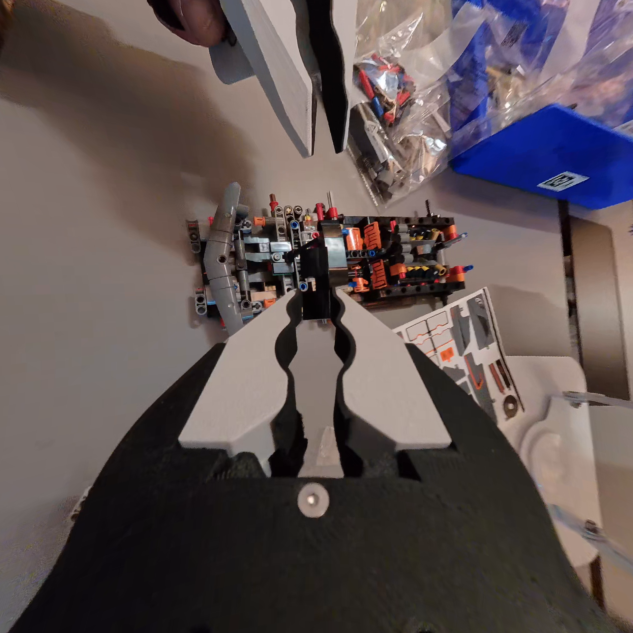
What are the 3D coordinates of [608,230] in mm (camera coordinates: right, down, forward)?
(431, -126, 392)

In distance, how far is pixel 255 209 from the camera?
23.1 cm

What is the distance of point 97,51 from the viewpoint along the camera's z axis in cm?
20.6

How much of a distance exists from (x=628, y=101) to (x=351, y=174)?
0.787 ft

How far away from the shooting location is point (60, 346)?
178mm

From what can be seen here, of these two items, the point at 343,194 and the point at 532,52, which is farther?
the point at 532,52

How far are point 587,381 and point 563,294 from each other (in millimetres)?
114

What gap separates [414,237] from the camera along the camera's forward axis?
24.4 centimetres

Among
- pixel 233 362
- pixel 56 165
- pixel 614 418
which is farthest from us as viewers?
pixel 614 418

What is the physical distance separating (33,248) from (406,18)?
0.39 metres

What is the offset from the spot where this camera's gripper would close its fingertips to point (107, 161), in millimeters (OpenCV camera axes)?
(-157, -102, 47)

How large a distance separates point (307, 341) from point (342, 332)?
0.430 ft

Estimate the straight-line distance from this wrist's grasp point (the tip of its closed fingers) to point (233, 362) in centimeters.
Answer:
7.8

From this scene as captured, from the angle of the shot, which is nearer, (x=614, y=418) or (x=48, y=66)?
(x=48, y=66)

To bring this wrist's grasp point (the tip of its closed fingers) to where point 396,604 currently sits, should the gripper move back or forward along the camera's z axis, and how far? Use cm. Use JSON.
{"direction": "back", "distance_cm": 11.4}

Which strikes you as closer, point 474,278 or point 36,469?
point 36,469

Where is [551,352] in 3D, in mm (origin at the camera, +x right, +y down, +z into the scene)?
(286, 44, 324)

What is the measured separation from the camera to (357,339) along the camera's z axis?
0.314 ft

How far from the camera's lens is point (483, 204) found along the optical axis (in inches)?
12.53

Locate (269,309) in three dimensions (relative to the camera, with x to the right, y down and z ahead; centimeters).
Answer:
(-2.0, -0.3, 11.2)

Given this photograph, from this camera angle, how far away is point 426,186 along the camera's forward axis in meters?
0.29

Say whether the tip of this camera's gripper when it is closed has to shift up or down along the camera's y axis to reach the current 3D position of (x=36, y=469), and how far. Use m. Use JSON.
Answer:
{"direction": "down", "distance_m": 0.111}

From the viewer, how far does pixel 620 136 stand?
239 millimetres

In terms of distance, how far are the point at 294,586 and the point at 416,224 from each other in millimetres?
268

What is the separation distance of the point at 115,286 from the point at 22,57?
0.18m

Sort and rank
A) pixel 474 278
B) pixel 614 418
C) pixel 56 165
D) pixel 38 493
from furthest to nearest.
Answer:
pixel 614 418 → pixel 474 278 → pixel 56 165 → pixel 38 493

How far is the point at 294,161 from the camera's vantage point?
0.25 m
